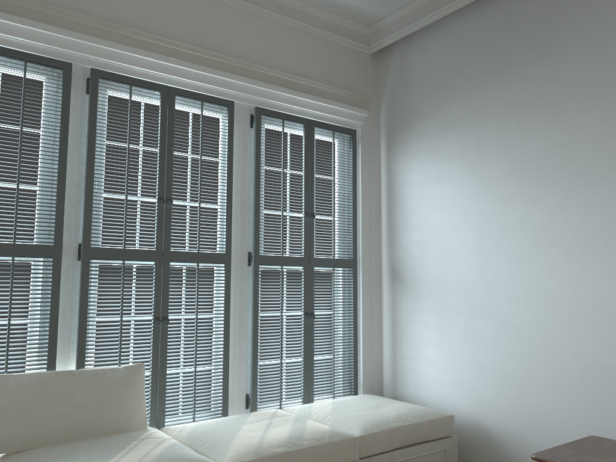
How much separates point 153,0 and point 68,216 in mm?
1366

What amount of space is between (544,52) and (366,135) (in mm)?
1383

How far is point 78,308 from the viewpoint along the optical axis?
273cm

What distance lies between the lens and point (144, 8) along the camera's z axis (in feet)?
10.1

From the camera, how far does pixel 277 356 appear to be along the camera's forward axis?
3400 mm

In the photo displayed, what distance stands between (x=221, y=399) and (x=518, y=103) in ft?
8.12

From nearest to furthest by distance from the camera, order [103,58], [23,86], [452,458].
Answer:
[23,86]
[103,58]
[452,458]

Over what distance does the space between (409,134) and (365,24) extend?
0.92m

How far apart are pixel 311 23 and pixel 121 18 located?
136 centimetres

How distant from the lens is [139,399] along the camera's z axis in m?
2.75

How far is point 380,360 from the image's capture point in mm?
3925

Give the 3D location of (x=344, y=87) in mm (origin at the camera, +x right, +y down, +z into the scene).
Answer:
(275, -1065, 3959)

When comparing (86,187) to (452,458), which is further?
(452,458)

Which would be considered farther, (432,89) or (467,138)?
(432,89)

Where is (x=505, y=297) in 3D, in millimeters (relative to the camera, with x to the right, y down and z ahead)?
(1160, 390, 3132)

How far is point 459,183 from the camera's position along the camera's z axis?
3.46 meters

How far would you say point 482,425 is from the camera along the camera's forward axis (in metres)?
3.20

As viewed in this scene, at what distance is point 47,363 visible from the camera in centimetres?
261

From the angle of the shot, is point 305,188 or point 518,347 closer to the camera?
point 518,347

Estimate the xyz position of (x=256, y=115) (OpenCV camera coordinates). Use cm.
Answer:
(-33, -74, 345)

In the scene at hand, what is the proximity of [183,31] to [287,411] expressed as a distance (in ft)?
7.90

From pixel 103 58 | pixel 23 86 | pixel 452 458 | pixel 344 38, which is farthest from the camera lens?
pixel 344 38

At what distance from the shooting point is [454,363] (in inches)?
134
